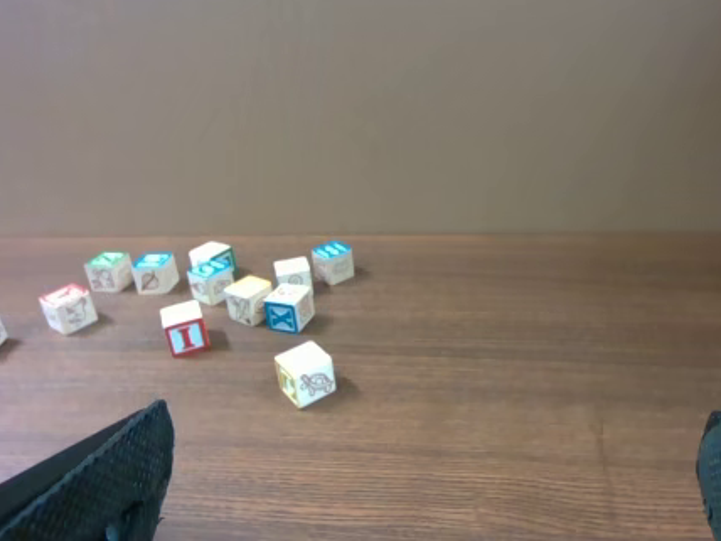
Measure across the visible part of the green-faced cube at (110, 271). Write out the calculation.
True size ≈ 4.0 cm
Edge pixels: (87, 274), (130, 270)
Apparent size = √((130 - 87)² + (274 - 270)²) = 43 px
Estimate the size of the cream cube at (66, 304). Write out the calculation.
True size ≈ 4.0 cm
Edge pixels: (60, 288), (78, 330)
Apparent size = √((78 - 60)² + (330 - 288)²) = 46 px
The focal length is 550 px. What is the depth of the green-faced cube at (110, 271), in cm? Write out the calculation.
Depth = focal length × true size / apparent size = 550 × 4.0 / 43 = 51.2 cm
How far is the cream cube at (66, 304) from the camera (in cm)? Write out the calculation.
Depth = focal length × true size / apparent size = 550 × 4.0 / 46 = 47.8 cm
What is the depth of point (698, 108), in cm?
57.4
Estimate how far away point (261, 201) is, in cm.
64.5
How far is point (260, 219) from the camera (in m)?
0.655
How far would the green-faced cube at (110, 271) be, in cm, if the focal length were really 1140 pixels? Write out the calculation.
Depth = focal length × true size / apparent size = 1140 × 4.0 / 43 = 106.0 cm
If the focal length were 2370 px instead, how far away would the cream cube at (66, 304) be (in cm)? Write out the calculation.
Depth = focal length × true size / apparent size = 2370 × 4.0 / 46 = 206.1 cm
